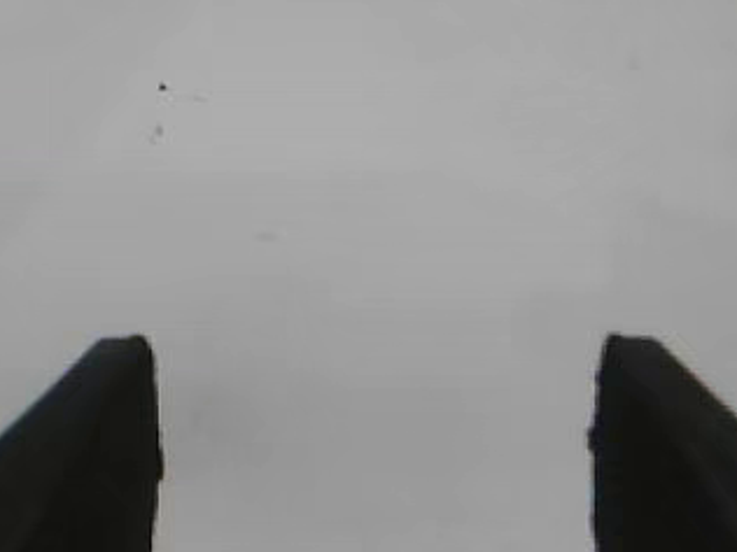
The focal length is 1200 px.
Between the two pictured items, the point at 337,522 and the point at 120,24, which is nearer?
the point at 337,522

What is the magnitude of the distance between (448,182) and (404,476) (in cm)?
10.4

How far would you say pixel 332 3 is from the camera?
446 millimetres

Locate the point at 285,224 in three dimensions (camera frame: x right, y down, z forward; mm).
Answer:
(-27, -17, 397)

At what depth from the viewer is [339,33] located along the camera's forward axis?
1.439ft

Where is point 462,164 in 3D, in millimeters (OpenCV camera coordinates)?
(32, -38, 409)

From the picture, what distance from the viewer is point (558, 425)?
361 mm

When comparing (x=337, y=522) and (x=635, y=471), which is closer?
(x=635, y=471)

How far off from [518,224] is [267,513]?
123 mm

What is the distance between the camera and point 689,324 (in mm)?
377

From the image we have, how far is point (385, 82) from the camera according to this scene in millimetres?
427

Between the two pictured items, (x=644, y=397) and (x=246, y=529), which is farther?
(x=246, y=529)

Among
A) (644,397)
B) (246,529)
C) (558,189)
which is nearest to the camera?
(644,397)

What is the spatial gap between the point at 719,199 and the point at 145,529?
31.6cm

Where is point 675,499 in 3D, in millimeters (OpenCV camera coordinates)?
(24, 18, 99)

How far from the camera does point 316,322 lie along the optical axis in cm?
37.9

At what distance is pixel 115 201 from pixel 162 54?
6.5 cm

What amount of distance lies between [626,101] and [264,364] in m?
0.160

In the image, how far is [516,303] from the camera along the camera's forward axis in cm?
38.2

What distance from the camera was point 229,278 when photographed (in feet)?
1.269

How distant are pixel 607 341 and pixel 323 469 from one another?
0.096m

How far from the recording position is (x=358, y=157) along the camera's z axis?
410 millimetres

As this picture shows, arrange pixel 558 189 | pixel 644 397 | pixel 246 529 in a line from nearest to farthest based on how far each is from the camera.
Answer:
pixel 644 397
pixel 246 529
pixel 558 189
